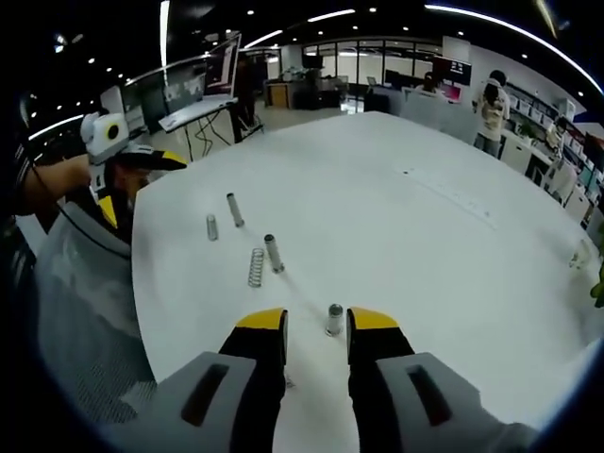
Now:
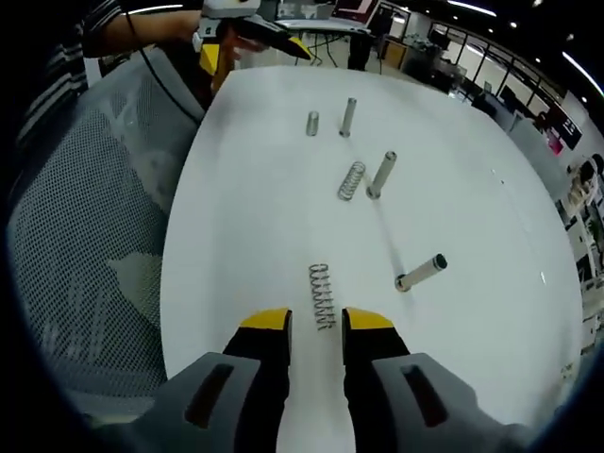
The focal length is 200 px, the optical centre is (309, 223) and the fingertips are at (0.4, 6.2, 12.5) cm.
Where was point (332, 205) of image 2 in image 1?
[248, 295]
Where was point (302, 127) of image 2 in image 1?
[205, 235]
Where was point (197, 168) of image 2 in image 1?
[147, 306]
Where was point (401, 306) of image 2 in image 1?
[339, 346]
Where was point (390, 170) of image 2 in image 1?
[276, 248]
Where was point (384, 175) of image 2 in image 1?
[274, 254]
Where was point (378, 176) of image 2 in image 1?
[271, 257]
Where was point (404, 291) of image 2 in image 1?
[336, 333]
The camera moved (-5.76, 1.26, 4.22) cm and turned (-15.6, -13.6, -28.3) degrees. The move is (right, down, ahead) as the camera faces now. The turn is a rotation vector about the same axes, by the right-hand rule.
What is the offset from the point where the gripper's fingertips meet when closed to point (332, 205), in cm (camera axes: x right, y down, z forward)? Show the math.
Match in image 1: (248, 295)
Lens distortion: too large to triangulate
Estimated depth ≈ 19.7 cm
Right of the camera = (x - centre x) × depth / focal length = (332 - 309) × 19.7 / 200 = 2.3 cm
Down from the camera = (y - centre y) × depth / focal length = (205 - 223) × 19.7 / 200 = -1.8 cm
From the fingertips = (right, down, depth) - fingertips = (2.3, -1.8, 19.7) - (0.4, 6.2, 12.5) = (1.9, -8.0, 7.2) cm
If I closed now, would that point be between the fingertips? no
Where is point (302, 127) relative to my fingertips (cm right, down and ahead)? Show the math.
Match in image 1: (205, 235)
Lens distortion: too large to triangulate
Estimated depth ≈ 26.7 cm
Right of the camera ≈ -1.0 cm
Down from the camera ≈ -14.0 cm
From the fingertips = (right, down, depth) - fingertips = (-1.0, -14.0, 26.7) - (0.4, 6.2, 12.5) = (-1.4, -20.2, 14.2) cm
If I closed now, would that point be between the fingertips? no
